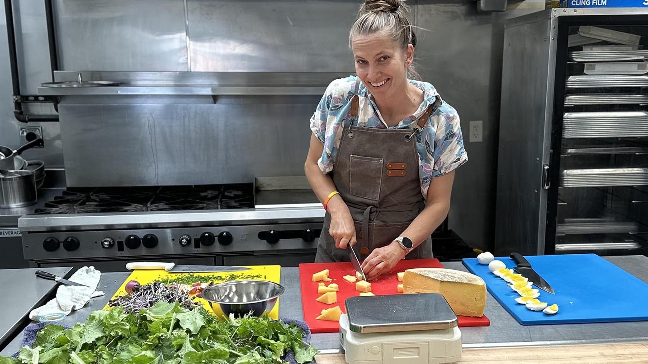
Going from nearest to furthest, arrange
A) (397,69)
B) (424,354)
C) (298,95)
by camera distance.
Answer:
(424,354) → (397,69) → (298,95)

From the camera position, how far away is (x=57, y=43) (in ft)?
12.3

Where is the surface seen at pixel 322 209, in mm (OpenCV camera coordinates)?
(-10, 164, 3334)

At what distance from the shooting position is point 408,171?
2.34 m

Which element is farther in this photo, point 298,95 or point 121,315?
point 298,95

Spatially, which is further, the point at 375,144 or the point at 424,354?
the point at 375,144

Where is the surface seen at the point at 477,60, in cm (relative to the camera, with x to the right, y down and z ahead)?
(110, -88, 403)

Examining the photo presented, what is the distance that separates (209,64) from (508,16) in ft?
7.03

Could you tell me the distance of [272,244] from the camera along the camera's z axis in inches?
129

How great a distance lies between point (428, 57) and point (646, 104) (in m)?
1.43

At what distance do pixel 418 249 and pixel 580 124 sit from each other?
5.35ft

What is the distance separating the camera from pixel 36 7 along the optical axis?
3741mm

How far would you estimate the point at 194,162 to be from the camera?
3987mm

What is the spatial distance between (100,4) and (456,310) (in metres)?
3.14

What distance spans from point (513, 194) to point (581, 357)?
93.1 inches

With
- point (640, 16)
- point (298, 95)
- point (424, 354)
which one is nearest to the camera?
point (424, 354)

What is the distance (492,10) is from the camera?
390 cm

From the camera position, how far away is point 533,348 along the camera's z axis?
5.24 feet

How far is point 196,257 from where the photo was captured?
3.29 meters

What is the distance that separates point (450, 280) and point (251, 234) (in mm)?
1677

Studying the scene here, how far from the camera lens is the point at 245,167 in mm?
4012

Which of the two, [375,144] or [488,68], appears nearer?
[375,144]

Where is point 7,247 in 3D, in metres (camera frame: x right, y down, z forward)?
(-1.83, 0.38, 3.31)
